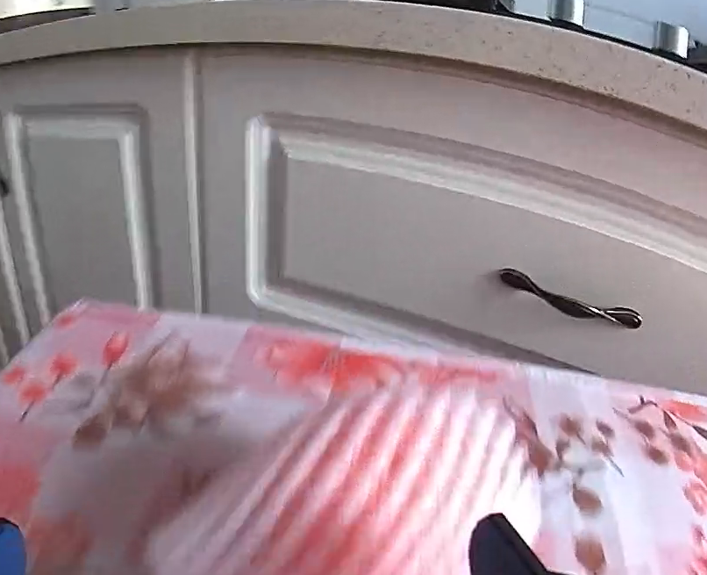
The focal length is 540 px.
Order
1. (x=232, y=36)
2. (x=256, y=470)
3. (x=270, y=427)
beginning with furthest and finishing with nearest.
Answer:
(x=232, y=36) > (x=270, y=427) > (x=256, y=470)

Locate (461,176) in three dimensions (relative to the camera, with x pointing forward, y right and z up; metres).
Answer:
(0.428, 0.089, 0.091)

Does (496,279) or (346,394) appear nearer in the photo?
(346,394)

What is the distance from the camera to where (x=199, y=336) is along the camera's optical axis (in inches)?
11.94

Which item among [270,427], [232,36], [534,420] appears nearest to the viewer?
[270,427]

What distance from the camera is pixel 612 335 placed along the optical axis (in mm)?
422

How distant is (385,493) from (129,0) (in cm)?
124.8

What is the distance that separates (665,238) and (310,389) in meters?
0.307

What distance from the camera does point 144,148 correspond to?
0.534 metres

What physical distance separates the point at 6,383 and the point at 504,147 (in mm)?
378

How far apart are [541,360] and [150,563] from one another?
0.380m

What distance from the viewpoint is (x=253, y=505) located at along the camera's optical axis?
20.0 centimetres

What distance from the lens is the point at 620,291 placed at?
409 mm

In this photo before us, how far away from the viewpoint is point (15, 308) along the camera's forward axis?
75.1 cm

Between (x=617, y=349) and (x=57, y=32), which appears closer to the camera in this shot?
(x=617, y=349)

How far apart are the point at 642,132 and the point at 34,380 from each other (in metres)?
0.433

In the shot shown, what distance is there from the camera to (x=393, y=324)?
50.5cm

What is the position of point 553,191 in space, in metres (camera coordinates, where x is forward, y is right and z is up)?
(0.404, 0.159, 0.078)

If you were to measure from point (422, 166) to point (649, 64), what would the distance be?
206 mm

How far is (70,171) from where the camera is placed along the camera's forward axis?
58.4 centimetres

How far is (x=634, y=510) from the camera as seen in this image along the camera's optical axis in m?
0.217

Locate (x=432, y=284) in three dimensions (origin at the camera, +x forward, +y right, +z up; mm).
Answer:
(474, 70, 3)
